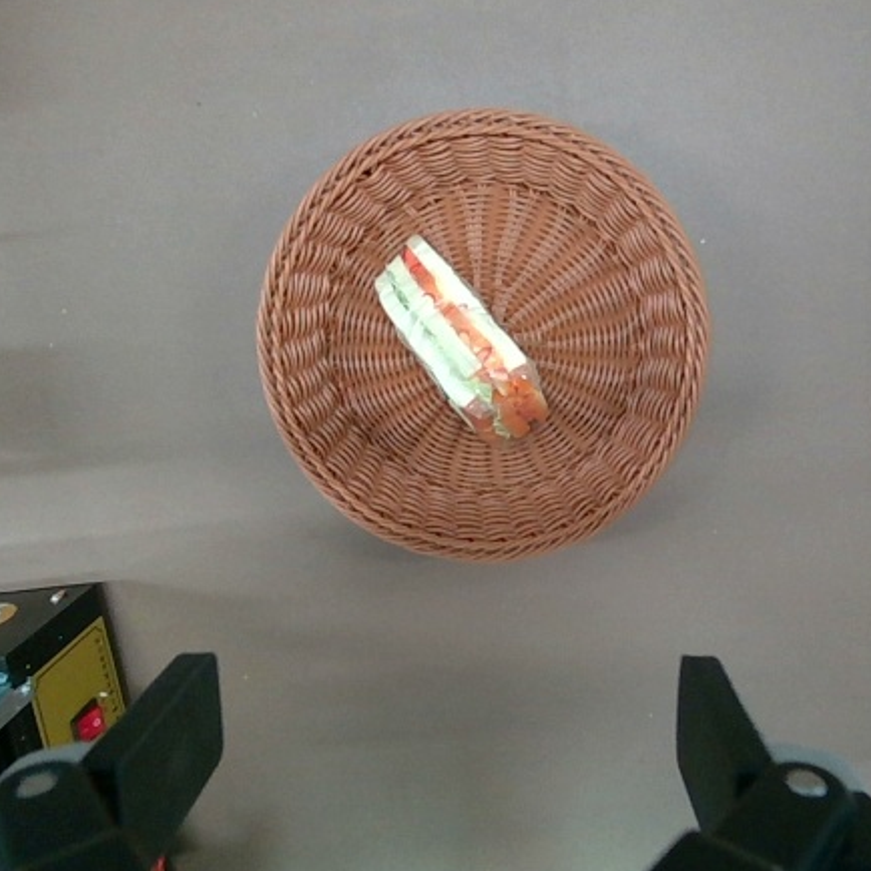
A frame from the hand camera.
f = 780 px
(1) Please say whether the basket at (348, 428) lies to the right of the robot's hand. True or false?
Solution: false
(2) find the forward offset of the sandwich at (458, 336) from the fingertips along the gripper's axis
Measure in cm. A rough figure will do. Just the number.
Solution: 31
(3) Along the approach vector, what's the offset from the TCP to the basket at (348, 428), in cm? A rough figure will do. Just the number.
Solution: 39
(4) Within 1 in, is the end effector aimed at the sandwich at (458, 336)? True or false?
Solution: false
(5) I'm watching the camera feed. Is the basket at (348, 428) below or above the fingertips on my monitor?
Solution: above
